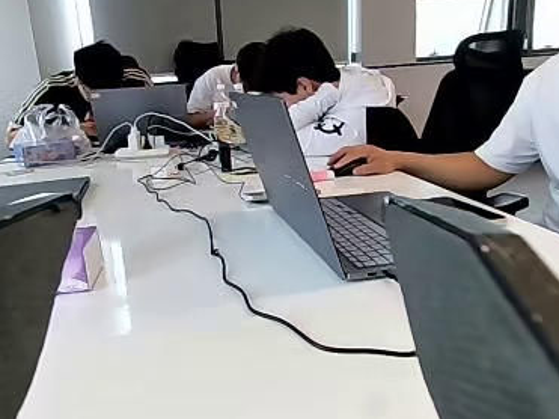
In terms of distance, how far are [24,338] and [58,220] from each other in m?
0.021

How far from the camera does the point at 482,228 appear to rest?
72mm

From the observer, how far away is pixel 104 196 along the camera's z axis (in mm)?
1008

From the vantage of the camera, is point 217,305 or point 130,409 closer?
point 130,409

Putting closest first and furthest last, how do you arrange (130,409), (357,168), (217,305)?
1. (130,409)
2. (217,305)
3. (357,168)

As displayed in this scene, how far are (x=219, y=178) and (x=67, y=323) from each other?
0.665 m

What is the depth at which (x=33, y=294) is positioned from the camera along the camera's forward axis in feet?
0.247

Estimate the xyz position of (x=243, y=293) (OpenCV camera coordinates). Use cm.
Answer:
(-4.5, 10.1, 55.6)

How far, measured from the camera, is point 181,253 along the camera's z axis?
26.79 inches

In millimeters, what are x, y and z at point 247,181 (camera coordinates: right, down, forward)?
(-76, -67, 1081)

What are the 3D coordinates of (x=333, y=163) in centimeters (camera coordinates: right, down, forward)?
(13.3, -11.5, 113.4)

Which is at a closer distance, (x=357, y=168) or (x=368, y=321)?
(x=368, y=321)

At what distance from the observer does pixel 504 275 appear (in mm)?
63

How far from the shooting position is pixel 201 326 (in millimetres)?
491

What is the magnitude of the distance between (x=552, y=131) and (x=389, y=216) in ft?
3.366

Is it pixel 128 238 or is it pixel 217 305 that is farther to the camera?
pixel 128 238

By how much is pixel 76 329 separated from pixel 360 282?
33.5 centimetres

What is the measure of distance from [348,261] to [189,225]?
0.314 m

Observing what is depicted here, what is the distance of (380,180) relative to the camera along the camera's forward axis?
3.394 ft

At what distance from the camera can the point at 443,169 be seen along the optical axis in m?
1.116

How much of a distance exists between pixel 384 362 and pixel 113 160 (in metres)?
1.230

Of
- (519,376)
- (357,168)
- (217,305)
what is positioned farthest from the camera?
(357,168)

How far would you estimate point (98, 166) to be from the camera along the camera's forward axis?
4.404 ft
